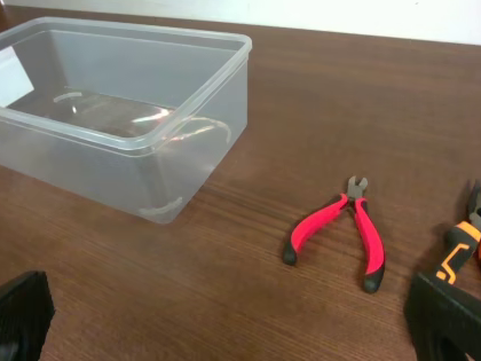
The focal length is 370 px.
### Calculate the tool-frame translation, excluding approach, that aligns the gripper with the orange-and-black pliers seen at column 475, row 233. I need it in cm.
Right 17.4 centimetres, then down 8.6 centimetres

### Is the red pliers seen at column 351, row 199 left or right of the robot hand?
Right

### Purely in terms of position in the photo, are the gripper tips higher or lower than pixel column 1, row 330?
Higher

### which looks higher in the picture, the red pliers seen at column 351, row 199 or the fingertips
The red pliers seen at column 351, row 199

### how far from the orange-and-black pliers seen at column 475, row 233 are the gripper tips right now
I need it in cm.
~24.0 centimetres

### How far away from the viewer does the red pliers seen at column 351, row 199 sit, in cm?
~31.0 centimetres

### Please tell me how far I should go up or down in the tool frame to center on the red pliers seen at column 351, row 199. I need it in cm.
Down 9.3 centimetres

